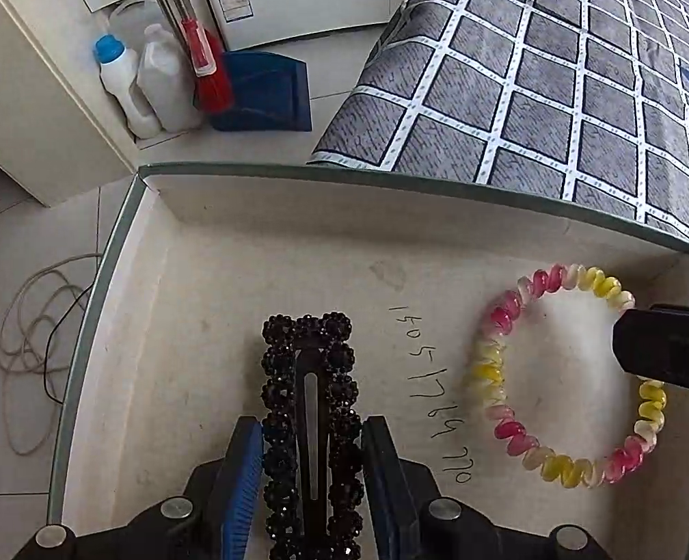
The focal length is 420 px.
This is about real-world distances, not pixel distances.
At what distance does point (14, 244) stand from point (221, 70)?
0.683 meters

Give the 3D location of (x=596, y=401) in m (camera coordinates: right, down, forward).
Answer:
(0.094, 0.042, 0.131)

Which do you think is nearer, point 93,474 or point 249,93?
point 93,474

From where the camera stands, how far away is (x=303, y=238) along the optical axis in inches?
6.20

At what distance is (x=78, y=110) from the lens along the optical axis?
2.169 feet

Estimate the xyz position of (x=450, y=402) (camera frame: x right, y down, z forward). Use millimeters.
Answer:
(36, 40, 135)

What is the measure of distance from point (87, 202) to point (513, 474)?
1.036m

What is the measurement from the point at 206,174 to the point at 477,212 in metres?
0.093

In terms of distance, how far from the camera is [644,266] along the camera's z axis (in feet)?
0.450

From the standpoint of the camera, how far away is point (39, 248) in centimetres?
83.0

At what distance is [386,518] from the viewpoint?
0.077 meters

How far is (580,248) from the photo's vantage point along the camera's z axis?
0.140 m

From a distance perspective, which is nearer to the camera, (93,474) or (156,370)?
(93,474)

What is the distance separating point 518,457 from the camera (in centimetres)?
12.6

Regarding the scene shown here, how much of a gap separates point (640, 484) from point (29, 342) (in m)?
1.031

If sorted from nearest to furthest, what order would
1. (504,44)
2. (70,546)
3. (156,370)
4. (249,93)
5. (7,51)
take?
(70,546)
(156,370)
(504,44)
(7,51)
(249,93)

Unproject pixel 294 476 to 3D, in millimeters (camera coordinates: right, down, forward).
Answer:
(-14, 59, 116)

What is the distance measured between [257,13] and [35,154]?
607mm

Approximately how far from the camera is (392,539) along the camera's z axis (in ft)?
0.232

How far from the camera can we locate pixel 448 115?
0.187 m

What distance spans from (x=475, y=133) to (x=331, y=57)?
0.953 meters

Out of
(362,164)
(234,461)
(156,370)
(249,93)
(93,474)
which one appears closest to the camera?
(234,461)

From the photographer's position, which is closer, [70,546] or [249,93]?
[70,546]
